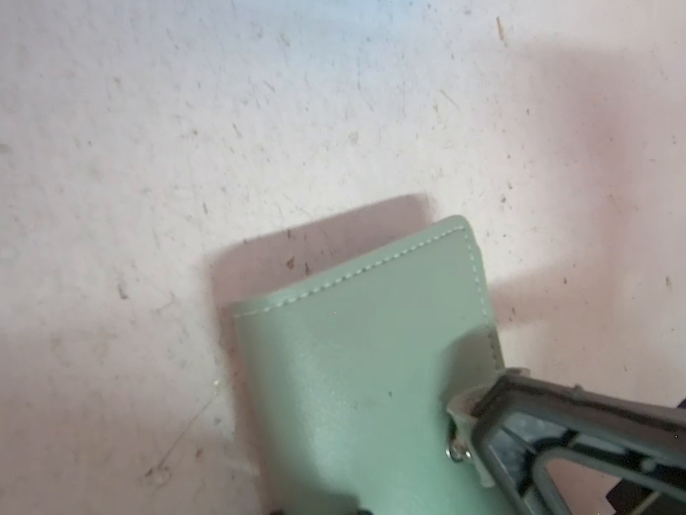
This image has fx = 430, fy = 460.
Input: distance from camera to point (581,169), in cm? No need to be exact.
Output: 18 centimetres.
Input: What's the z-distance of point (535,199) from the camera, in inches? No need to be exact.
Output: 6 inches.
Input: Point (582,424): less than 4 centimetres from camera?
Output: No.
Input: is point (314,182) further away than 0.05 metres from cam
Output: Yes.
